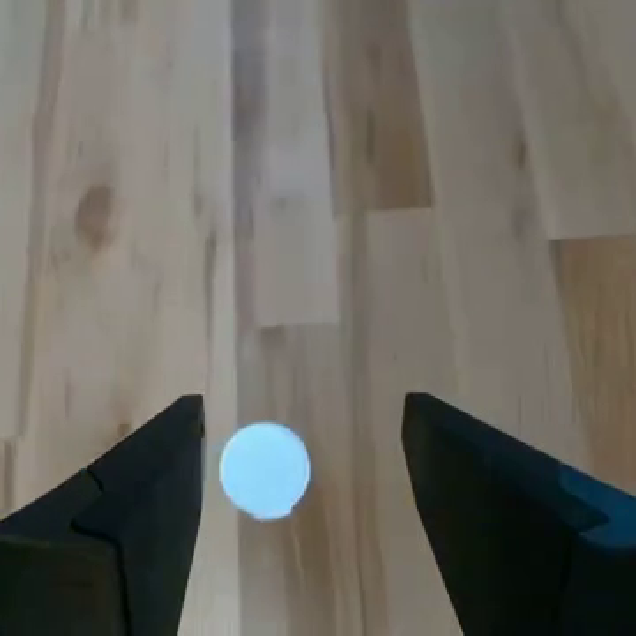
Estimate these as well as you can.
**Can you tell whether the white cap @ x=265, y=458 is broader than 2 inches?**
no

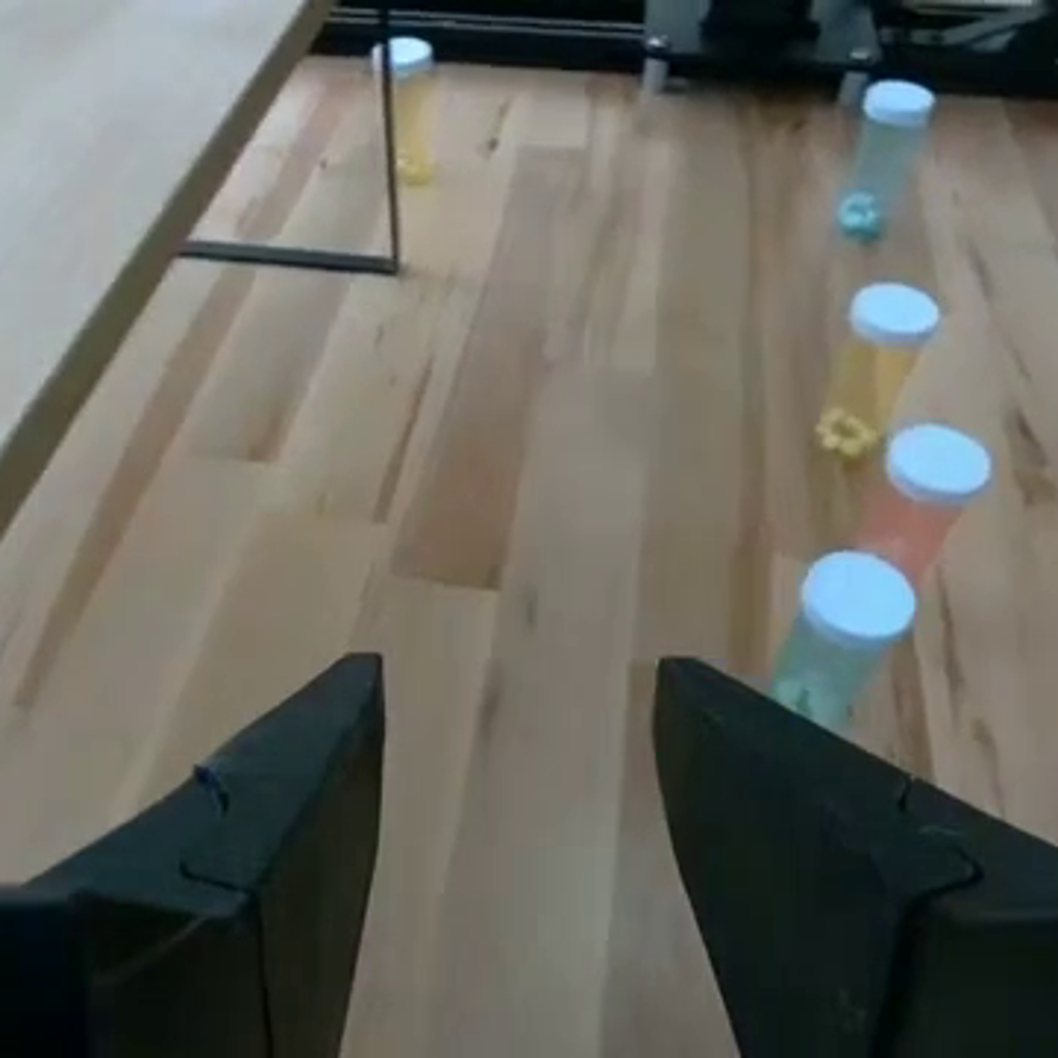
**Can you tell whether the yellow bottle @ x=891, y=310 is broader than 2 inches?**
no

